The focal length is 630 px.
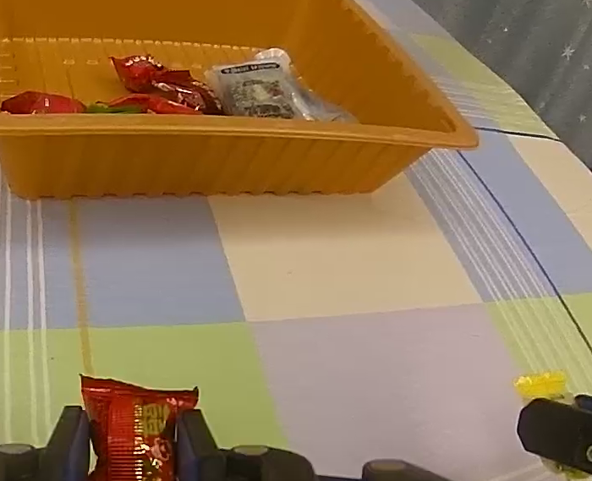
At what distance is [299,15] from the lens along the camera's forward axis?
0.457 m

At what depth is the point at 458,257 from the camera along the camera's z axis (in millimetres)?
369

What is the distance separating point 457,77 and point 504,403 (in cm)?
37.1

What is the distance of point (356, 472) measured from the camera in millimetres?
237

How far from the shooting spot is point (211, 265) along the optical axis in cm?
29.1

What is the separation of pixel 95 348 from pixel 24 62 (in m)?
0.218

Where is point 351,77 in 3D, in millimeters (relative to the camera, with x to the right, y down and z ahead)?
(41, -109, 419)

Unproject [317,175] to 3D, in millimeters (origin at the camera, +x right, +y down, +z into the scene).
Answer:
(12, -35, 339)

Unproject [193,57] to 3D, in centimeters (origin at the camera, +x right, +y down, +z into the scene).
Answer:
(-6.8, -12.8, 42.5)

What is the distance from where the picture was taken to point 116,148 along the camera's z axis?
26.2cm

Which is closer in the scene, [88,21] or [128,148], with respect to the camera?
[128,148]

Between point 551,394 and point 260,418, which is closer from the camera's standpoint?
point 551,394

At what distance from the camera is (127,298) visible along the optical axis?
0.850 ft

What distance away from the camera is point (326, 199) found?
1.183 ft

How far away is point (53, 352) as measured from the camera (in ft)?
0.740

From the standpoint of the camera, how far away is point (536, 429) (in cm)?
20.6

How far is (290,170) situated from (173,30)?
17.0 cm

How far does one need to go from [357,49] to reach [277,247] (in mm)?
173

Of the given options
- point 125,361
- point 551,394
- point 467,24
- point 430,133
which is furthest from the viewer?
point 467,24

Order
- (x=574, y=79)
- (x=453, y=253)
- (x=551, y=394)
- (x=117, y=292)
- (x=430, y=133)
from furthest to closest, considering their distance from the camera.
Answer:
(x=574, y=79) → (x=453, y=253) → (x=430, y=133) → (x=117, y=292) → (x=551, y=394)

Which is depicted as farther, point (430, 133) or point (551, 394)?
point (430, 133)

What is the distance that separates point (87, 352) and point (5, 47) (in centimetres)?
23.6

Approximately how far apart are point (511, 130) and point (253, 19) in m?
0.247
